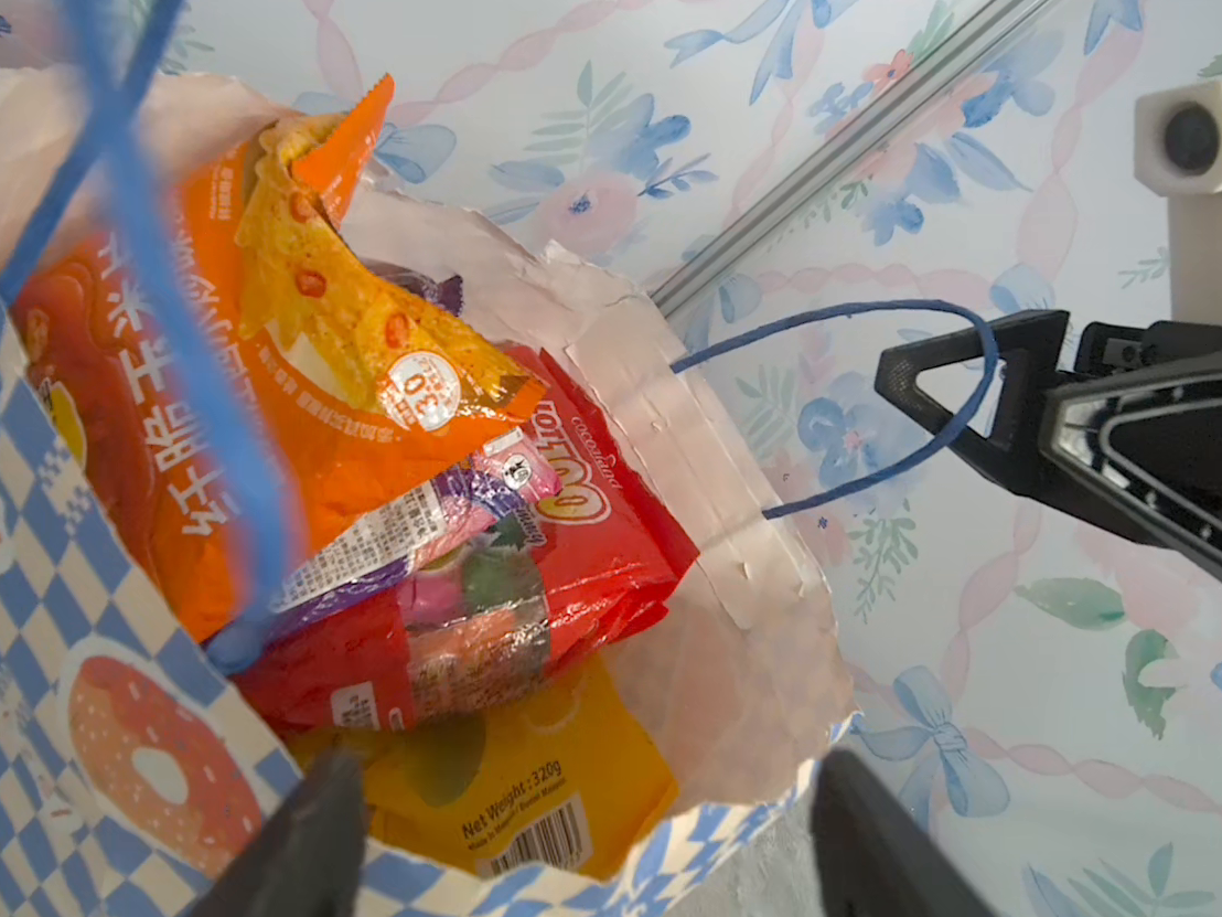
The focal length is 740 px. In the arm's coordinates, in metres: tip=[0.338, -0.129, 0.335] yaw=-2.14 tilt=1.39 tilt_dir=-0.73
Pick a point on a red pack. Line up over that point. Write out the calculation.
Red pack: at (588, 512)
Where the gripper would land: (398, 876)
Gap right in the picture ~ 0.060 m
Gap up in the picture ~ 0.114 m
Picture right, in the arm's axes = (cos(yaw), sin(yaw)) = (cos(-2.14), sin(-2.14)) = (-0.539, -0.842)
Picture up, in the arm's axes = (-sin(yaw), cos(yaw)) = (0.842, -0.539)
Move = gap right * picture right + gap up * picture up = 0.060 * (-0.539, -0.842) + 0.114 * (0.842, -0.539) = (0.064, -0.112) m
New position = tip + move = (0.338, -0.129) + (0.064, -0.112) = (0.402, -0.241) m
Distance to move = sqrt(0.064**2 + (-0.112)**2) = 0.129 m
Lined up to begin with (within 0.02 m)? 0.129 >= 0.02, so no
